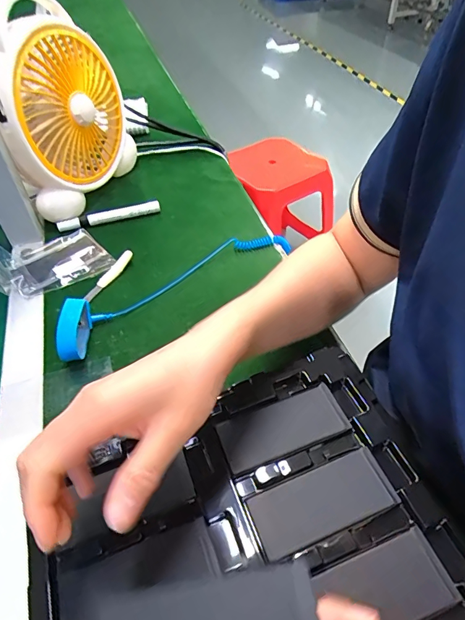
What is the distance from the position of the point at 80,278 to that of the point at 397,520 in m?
0.410

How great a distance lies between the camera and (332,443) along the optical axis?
1.040 ft

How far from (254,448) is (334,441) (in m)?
0.062

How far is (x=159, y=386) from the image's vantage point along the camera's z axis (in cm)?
23.6

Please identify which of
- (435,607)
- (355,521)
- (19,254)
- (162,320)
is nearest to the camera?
(435,607)

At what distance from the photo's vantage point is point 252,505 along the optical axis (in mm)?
288

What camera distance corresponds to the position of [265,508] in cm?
28.6

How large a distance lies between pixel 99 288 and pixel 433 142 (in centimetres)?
37.9

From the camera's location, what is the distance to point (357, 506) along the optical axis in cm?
28.3

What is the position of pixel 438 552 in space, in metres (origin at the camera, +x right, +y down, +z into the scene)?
(0.131, 0.154, 0.262)

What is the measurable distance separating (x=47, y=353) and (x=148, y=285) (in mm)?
133

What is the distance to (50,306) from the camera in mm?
469

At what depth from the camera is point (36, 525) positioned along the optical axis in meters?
0.209

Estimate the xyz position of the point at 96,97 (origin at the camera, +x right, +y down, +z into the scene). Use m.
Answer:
(-0.186, -0.291, 0.564)

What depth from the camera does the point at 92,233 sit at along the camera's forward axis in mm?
566

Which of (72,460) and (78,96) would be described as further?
(78,96)

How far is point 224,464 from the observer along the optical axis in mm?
309

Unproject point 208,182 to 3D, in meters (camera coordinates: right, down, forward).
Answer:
(-0.037, -0.198, 0.642)

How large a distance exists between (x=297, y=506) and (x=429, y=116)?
0.879 ft

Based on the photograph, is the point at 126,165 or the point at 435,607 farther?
the point at 126,165

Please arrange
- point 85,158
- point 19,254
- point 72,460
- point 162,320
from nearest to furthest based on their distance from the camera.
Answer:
point 72,460 → point 162,320 → point 19,254 → point 85,158

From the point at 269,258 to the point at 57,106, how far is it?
0.327 m

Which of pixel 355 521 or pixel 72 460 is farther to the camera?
pixel 355 521
